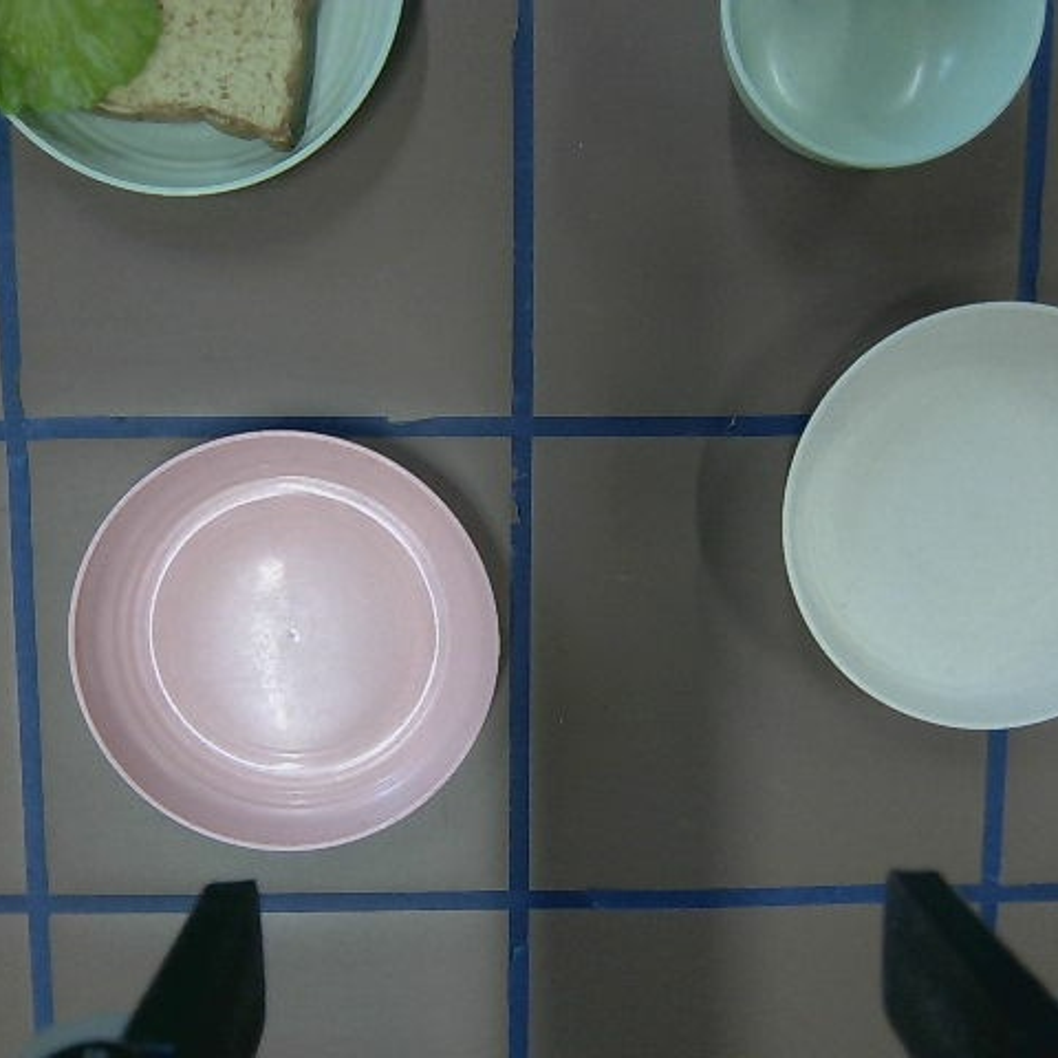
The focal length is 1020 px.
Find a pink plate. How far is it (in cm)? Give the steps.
Location: (287, 638)
Edges: (69, 640), (497, 640)
Apparent span = 497 - 69 = 428 px
Physical span: about 20.3 cm
Distance from the camera = focal length * physical span / apparent span = 1020 * 20.3 / 428 = 48.4 cm
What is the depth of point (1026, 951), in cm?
52.6
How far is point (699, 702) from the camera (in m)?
0.51
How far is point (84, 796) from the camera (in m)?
0.51
